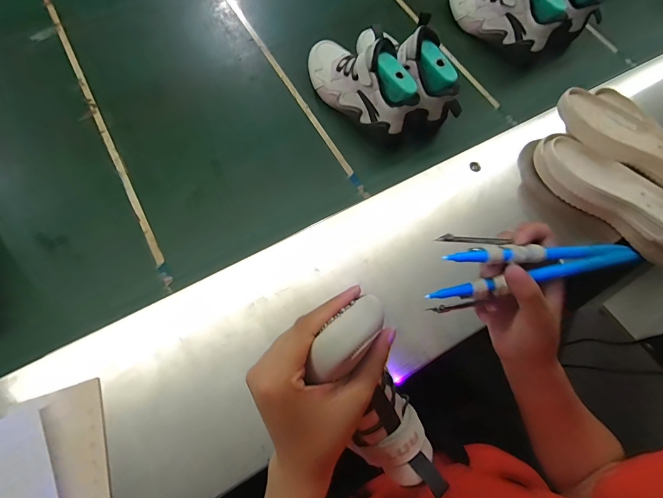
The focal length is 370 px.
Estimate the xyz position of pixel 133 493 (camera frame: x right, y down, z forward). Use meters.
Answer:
(-0.209, 0.257, 0.390)

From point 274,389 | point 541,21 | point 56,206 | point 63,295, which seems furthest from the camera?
point 541,21

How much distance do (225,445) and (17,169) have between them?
537mm

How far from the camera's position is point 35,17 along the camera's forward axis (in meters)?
0.691

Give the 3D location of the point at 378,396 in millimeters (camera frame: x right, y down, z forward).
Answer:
(38, 119, 297)

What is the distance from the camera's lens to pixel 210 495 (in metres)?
0.392

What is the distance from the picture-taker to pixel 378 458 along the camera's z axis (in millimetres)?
311

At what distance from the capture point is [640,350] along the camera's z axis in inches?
20.52

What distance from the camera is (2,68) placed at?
0.647m

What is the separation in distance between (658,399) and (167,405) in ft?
2.191

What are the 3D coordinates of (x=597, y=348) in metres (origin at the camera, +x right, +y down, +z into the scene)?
(0.409, 0.153, 0.568)

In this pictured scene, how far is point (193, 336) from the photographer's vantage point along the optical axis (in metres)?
0.454

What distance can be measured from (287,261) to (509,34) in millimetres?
582

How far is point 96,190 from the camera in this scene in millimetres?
563

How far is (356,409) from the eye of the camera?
0.252m

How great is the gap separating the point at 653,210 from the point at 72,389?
0.749 metres

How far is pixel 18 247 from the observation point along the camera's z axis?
1.707 feet

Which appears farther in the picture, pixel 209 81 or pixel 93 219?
pixel 209 81

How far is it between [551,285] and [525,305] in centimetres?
4.0

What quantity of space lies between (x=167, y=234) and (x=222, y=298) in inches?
5.85

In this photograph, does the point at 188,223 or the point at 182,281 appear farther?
the point at 188,223

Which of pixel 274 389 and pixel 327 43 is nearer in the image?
pixel 274 389

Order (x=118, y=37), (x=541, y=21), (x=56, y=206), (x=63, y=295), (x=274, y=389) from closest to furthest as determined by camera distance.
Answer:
(x=274, y=389) < (x=63, y=295) < (x=56, y=206) < (x=541, y=21) < (x=118, y=37)
